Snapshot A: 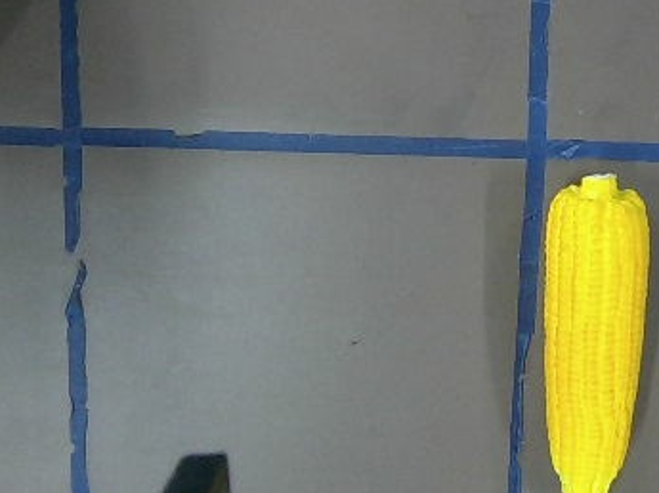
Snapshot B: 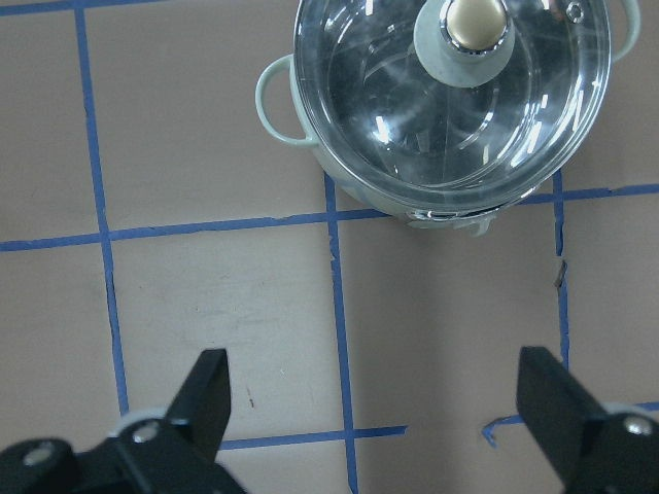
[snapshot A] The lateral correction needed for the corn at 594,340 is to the right.
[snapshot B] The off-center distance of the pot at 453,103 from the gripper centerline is 9 cm right.
